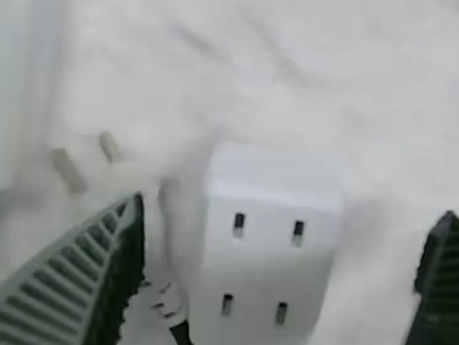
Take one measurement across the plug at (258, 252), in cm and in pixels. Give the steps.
True size ≈ 2.7 cm
Endpoints: (201, 244), (330, 264)
Apparent size = √((330 - 201)² + (264 - 244)²) = 131 px
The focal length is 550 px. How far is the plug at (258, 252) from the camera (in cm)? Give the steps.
Distance from the camera = focal length · true size / apparent size = 550 · 2.7 / 131 = 11.3 cm
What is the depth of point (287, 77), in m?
0.124
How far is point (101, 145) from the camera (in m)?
0.136
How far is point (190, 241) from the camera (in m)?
0.141
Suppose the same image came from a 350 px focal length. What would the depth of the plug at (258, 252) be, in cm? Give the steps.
Distance from the camera = focal length · true size / apparent size = 350 · 2.7 / 131 = 7.2 cm
